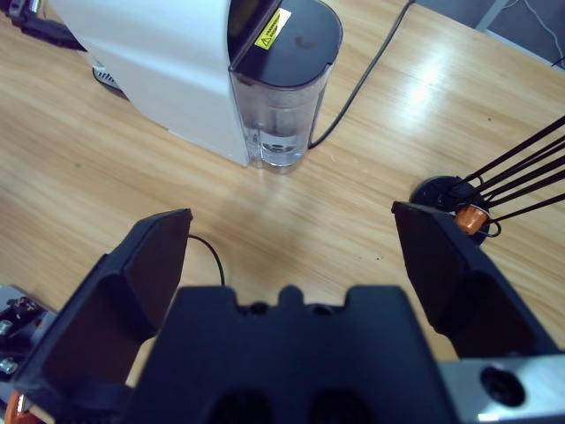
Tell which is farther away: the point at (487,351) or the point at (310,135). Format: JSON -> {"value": "point at (310,135)"}
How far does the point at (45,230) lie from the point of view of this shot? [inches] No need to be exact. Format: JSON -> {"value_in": 13}
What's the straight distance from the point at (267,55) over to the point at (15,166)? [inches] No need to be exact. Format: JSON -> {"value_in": 15}
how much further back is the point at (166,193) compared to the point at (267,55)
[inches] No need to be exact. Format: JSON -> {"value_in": 6}
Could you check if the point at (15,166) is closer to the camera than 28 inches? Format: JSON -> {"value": true}
